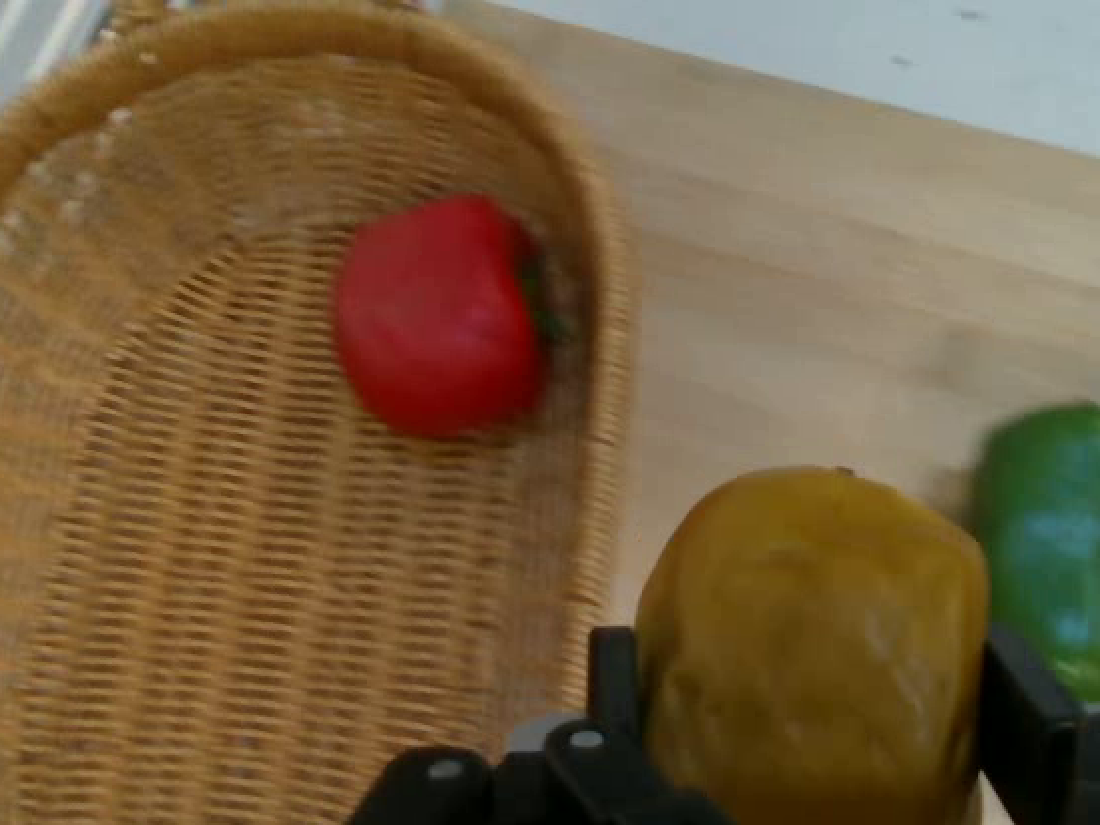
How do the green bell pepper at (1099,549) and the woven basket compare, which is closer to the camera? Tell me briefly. That would be the green bell pepper.
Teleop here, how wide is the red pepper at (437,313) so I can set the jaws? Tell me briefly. About 7.1 cm across.
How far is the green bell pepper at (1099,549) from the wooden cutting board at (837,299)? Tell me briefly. Around 13.3 cm, point to point.
